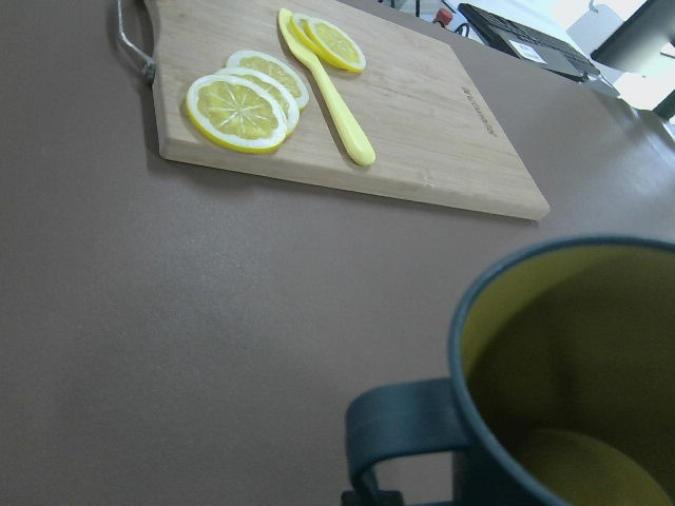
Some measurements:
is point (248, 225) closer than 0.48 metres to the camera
Yep
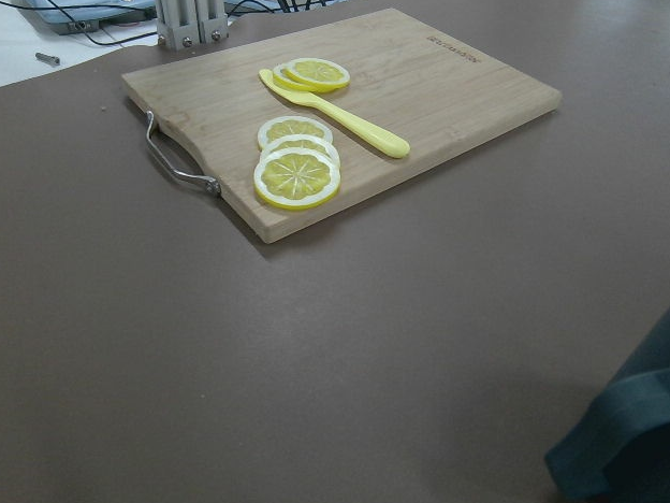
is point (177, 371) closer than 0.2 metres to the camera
Nope
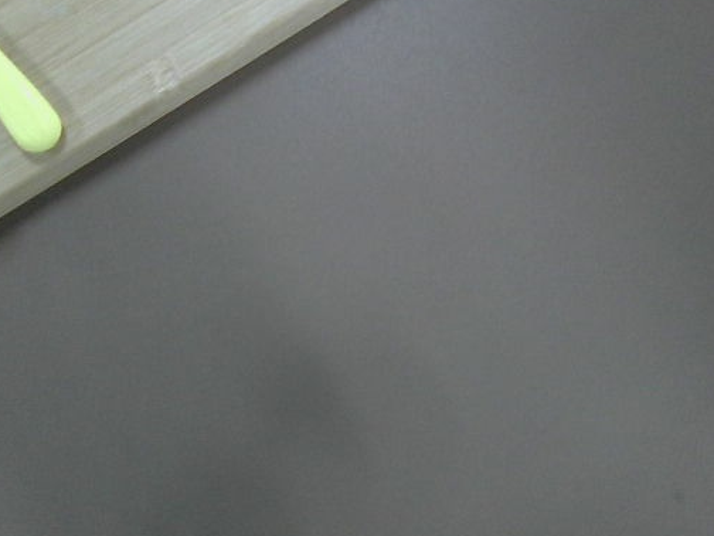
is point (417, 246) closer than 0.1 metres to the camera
Nope
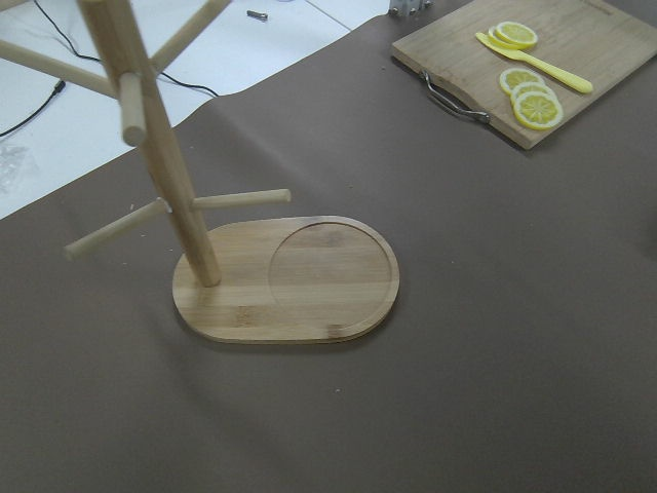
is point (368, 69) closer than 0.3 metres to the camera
Nope
